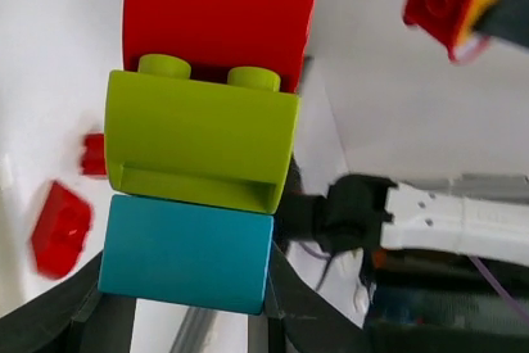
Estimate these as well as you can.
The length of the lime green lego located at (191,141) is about 0.032 meters.
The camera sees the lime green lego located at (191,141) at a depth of 0.087 meters.
